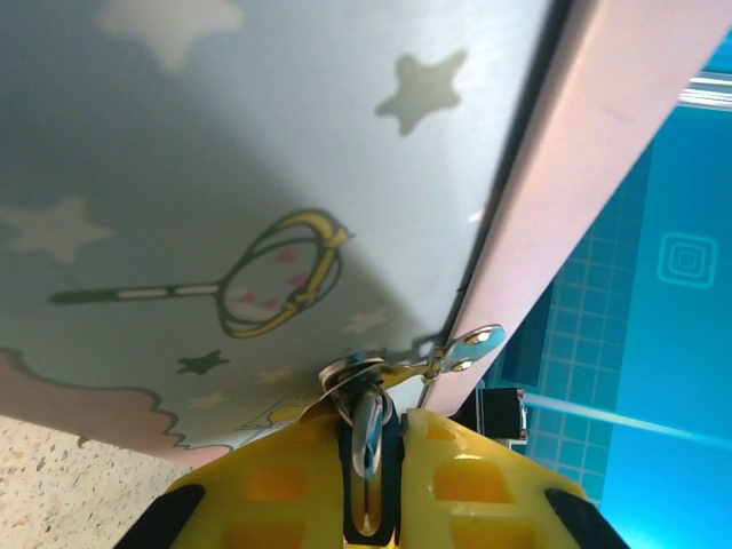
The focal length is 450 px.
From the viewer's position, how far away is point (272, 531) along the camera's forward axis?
5.8cm

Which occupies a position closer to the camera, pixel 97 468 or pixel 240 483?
pixel 240 483

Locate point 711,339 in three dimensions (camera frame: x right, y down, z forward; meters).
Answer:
(0.492, 0.093, 0.626)

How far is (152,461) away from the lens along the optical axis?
213mm

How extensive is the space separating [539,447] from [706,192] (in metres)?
0.451

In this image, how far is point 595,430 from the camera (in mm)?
630

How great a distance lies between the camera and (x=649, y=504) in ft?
1.997

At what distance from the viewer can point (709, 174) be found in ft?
2.153

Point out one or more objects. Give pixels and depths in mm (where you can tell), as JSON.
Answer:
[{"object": "tiny dark metal padlock", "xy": [366, 452], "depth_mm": 60}, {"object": "pastel blue-pink cartoon tin box", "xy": [229, 172]}]

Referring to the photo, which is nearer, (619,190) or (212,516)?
(212,516)

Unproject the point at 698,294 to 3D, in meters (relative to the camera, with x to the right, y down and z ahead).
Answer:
(0.481, 0.030, 0.637)

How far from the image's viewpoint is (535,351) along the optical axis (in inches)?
25.80

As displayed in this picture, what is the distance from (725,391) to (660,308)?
0.139 m

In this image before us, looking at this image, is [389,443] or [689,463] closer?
[389,443]

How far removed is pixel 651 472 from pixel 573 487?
70.8cm

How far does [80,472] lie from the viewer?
164 mm

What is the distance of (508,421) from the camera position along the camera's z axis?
0.661 feet

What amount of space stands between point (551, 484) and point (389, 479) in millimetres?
23
